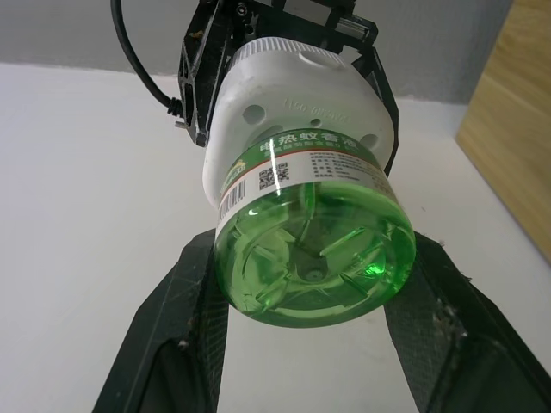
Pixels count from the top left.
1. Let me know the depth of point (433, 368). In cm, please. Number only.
6.6
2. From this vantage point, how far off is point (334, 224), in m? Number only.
0.066
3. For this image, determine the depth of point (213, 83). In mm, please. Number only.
113
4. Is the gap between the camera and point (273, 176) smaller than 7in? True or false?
True
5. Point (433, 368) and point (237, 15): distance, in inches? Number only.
4.8
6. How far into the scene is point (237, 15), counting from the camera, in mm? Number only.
121
